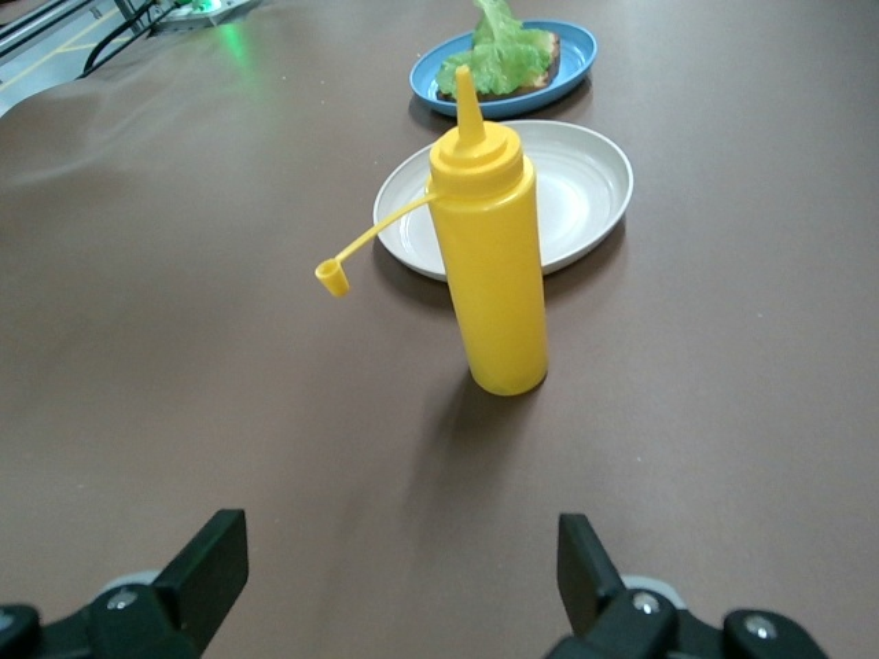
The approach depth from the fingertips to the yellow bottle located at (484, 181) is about 5.5 centimeters.
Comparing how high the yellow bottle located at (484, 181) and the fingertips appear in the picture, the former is higher.
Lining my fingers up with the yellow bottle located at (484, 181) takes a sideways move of 2.7 centimeters to the right.
